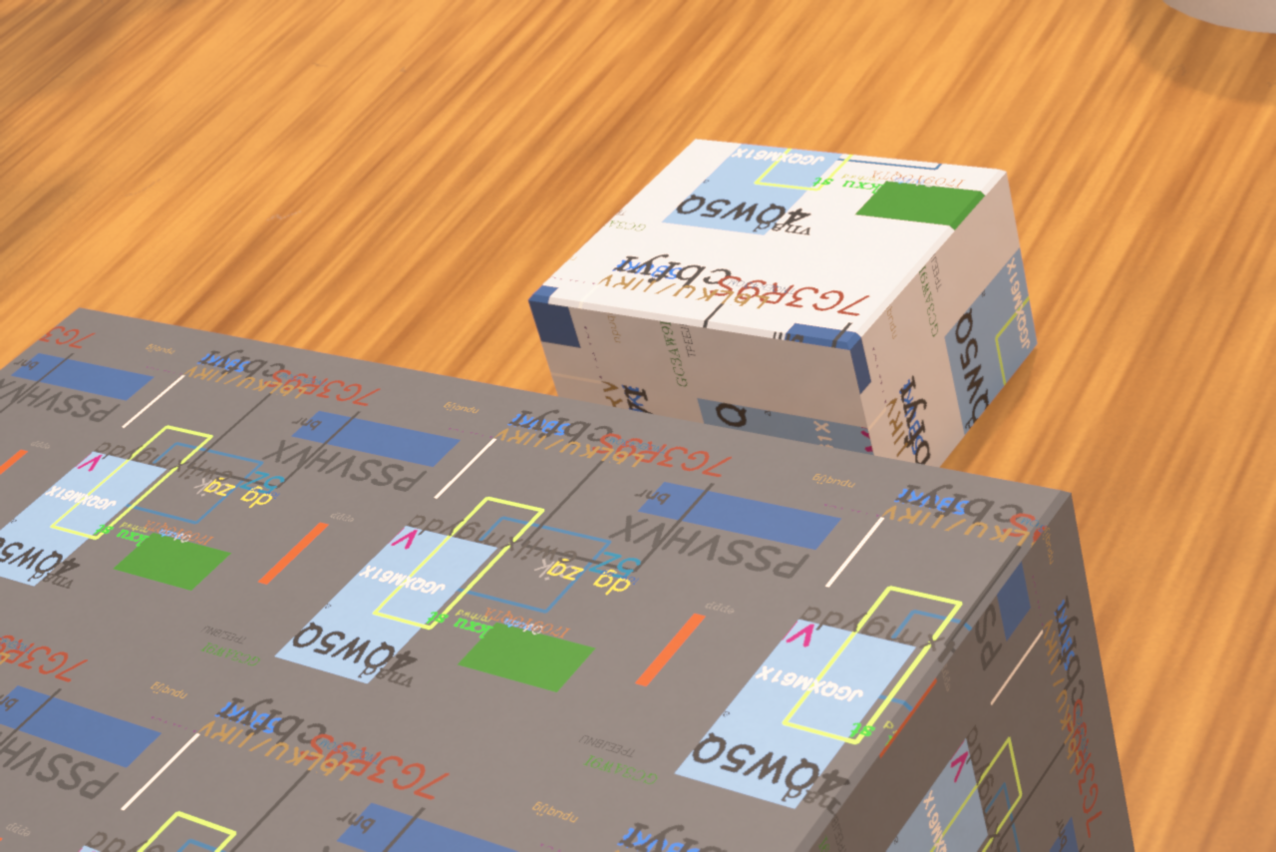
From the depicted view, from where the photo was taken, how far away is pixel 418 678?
270mm

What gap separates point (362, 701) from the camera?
0.269 m

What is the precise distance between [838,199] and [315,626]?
0.470 ft

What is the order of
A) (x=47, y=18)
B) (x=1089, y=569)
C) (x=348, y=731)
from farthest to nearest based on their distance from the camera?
(x=47, y=18) → (x=1089, y=569) → (x=348, y=731)

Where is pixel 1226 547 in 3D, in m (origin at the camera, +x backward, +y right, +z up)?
(-0.351, 0.087, -0.018)

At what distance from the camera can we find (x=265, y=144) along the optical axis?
55.0 cm

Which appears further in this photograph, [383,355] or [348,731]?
[383,355]

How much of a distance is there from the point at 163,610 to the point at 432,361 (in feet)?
0.534

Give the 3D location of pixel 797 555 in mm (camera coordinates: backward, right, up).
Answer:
(-271, 18, -15)

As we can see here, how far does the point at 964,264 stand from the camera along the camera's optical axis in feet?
1.246

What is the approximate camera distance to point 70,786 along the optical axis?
269mm

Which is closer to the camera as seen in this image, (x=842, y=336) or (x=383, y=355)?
(x=842, y=336)

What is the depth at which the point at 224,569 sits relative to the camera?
0.297 metres

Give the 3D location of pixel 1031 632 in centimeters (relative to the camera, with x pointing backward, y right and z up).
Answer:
(-26.7, 4.4, -2.3)

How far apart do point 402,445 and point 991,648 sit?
0.089 metres

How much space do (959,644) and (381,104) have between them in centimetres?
32.9

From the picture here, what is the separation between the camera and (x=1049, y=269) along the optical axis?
1.393 feet

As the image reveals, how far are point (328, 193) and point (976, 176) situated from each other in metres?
0.183

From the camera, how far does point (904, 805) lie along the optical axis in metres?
0.249

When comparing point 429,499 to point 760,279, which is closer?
point 429,499

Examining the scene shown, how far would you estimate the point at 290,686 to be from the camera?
274mm

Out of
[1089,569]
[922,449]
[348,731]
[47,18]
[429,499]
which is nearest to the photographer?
[348,731]

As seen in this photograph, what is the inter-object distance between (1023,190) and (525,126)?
12.5 cm
